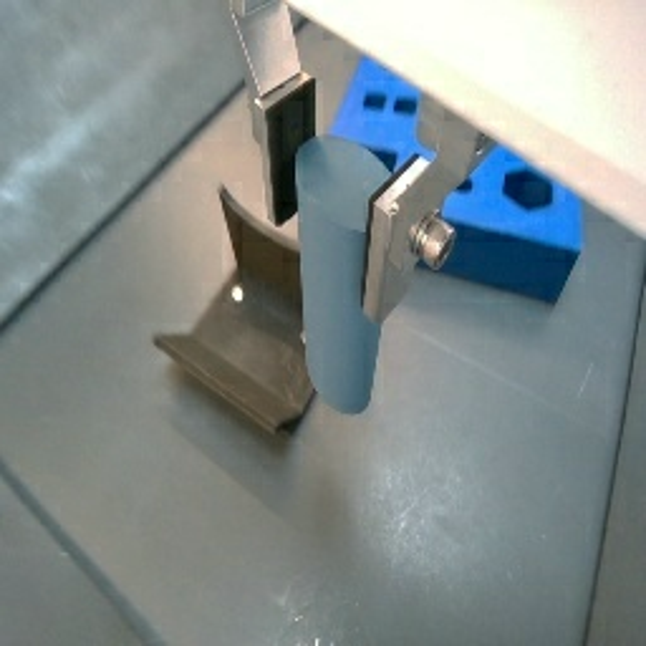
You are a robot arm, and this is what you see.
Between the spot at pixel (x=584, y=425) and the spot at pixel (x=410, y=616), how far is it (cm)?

Straight line: 17.0 centimetres.

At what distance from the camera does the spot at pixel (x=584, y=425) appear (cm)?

Looks like 29.2 centimetres.

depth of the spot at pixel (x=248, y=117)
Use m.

Close to 0.512 metres.

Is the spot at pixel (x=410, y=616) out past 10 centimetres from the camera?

Yes

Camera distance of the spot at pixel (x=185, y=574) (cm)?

About 26.6 centimetres.

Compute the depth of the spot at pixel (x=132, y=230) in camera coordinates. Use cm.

The depth is 42.9 centimetres.

